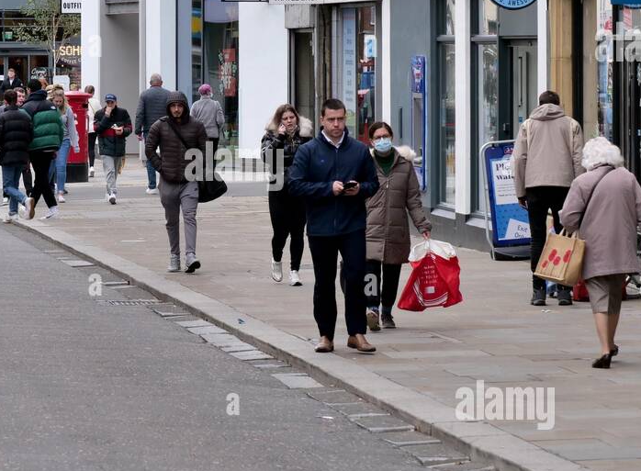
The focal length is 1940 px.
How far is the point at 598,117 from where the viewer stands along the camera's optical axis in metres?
19.7

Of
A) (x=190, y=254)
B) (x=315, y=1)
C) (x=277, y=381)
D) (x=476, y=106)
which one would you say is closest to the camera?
(x=277, y=381)

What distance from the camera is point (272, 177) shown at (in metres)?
19.0

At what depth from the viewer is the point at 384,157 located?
15.4 m

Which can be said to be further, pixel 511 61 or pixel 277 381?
pixel 511 61

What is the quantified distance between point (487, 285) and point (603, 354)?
5646 mm

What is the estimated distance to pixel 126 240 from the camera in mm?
23655

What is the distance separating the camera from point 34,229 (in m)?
25.4

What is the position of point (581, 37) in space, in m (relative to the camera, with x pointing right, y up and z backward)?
(2.68, 2.04, -20.07)

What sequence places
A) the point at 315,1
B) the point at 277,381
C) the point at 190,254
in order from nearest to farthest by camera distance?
the point at 277,381 → the point at 190,254 → the point at 315,1

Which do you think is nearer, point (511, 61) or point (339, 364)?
point (339, 364)

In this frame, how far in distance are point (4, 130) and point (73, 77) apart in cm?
3305

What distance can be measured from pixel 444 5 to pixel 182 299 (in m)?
8.24

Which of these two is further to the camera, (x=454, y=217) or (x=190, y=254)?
(x=454, y=217)

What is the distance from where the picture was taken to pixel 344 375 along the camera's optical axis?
1288 cm

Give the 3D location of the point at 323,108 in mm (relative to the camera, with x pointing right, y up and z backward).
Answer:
(23, 911, -13980)

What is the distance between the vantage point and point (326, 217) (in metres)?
13.9

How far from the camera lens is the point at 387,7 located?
1039 inches

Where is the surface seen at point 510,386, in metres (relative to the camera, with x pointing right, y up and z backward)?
(1.19, -0.94, -12.24)

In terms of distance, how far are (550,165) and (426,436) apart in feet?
22.2

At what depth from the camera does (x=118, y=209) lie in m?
28.6

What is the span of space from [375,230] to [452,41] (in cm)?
912

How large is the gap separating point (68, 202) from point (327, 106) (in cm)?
1664
